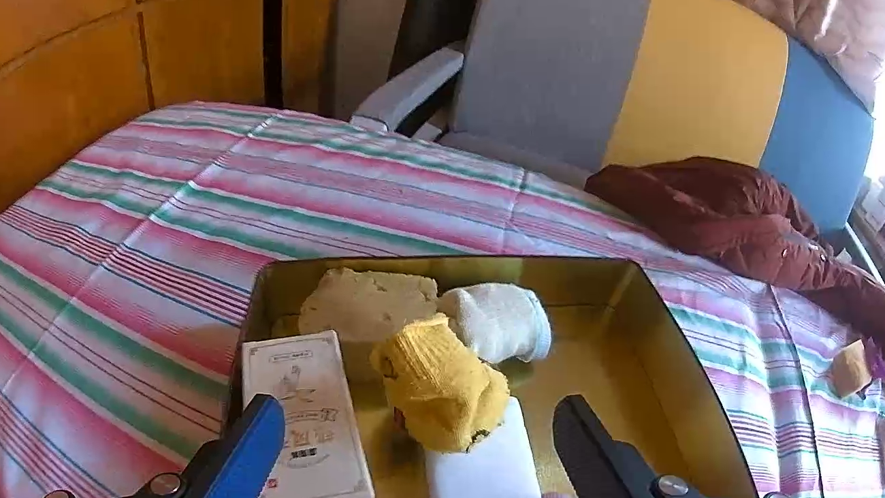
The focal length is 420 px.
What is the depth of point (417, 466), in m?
0.22
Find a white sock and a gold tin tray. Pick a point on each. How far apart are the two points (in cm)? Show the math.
White sock: at (498, 321), depth ≈ 24.8 cm
Gold tin tray: at (664, 352), depth ≈ 25.3 cm
Difference across the image ≈ 12.6 cm
Depth difference = 25.3 − 24.8 = 0.5 cm
Straight-line distance = √(difference across the image² + depth difference²) = √(12.6² + 0.5²) = 12.6 cm
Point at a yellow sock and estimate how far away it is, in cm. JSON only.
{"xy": [443, 392], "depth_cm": 17.1}
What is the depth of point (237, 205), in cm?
36.7
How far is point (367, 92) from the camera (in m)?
1.28
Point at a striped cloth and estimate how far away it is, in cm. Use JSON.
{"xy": [120, 284], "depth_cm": 28.2}
